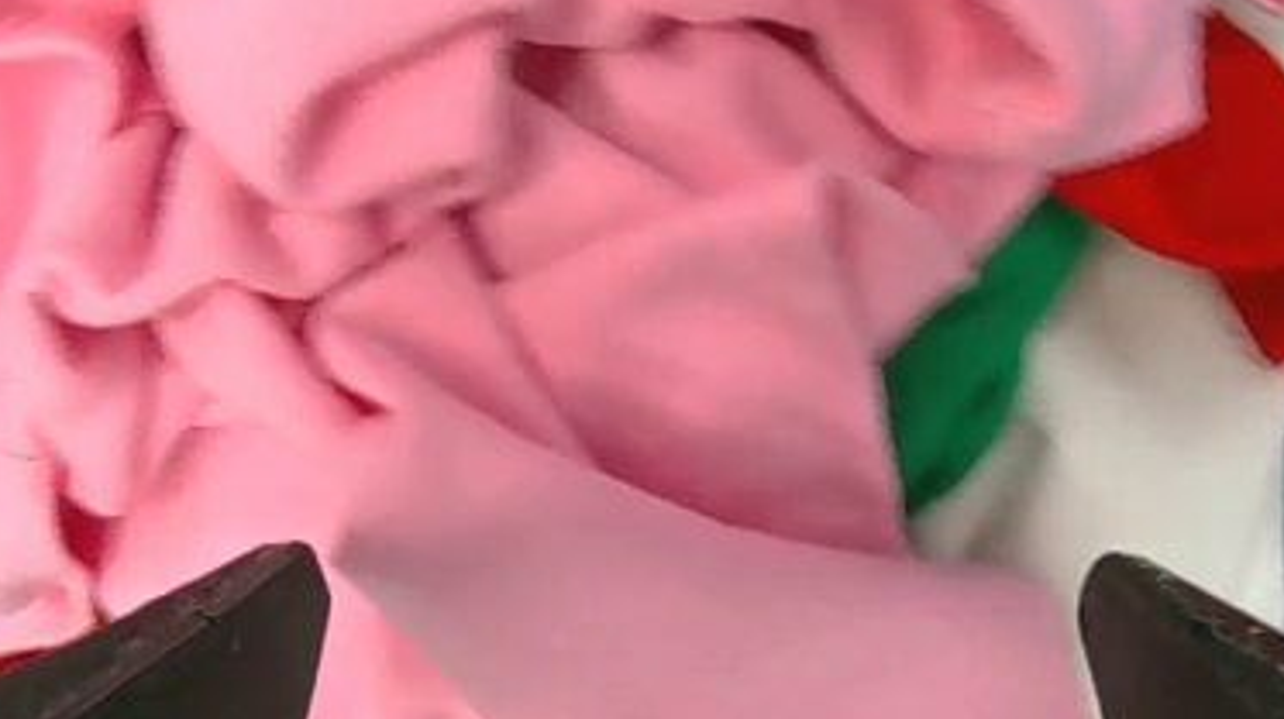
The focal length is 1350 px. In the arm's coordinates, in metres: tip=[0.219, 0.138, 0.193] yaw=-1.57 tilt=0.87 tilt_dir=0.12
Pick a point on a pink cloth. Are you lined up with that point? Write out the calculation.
Pink cloth: pixel (445, 39)
Going straight down, the gripper lands at: (738, 557)
Gap right in the image: about -0.031 m
Gap up in the image: about 0.062 m
Image right, in the arm's axes = (cos(yaw), sin(yaw)) = (cos(-1.57), sin(-1.57)) = (0.001, -1.000)
Image up, in the arm's axes = (-sin(yaw), cos(yaw)) = (1.000, 0.001)
Move = gap right * image right + gap up * image up = -0.031 * (0.001, -1.000) + 0.062 * (1.000, 0.001) = (0.062, 0.031) m
Goal = tip + move = (0.219, 0.138) + (0.062, 0.031) = (0.281, 0.169) m
Length of the move = sqrt(0.062^2 + 0.031^2) = 0.069 m
Lined up (within 0.02 m)? 0.069 >= 0.02, so no
